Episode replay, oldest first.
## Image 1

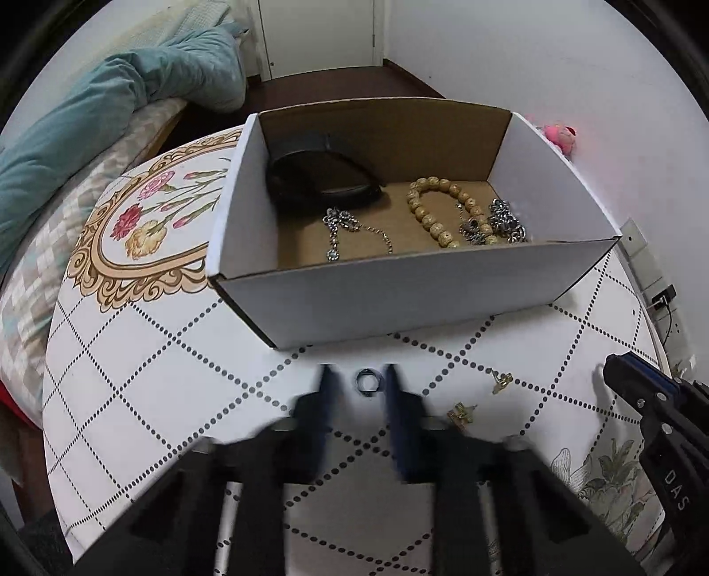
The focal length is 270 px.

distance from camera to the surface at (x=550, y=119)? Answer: 53.6 centimetres or so.
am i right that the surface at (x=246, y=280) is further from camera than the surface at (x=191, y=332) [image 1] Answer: no
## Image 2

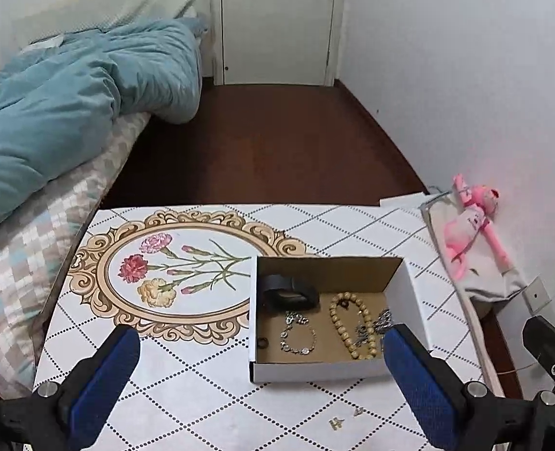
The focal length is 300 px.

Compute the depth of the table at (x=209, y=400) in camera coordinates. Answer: About 26.6 centimetres.
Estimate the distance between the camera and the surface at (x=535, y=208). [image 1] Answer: Approximately 14.6 centimetres.
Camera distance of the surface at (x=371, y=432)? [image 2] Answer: Looks like 24.8 centimetres.
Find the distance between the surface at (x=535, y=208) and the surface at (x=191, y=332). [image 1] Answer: My estimate is 23.3 centimetres.
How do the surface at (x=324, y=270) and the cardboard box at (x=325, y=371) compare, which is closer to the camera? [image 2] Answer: The cardboard box at (x=325, y=371) is closer to the camera.
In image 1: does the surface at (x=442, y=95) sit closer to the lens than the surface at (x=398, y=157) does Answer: no
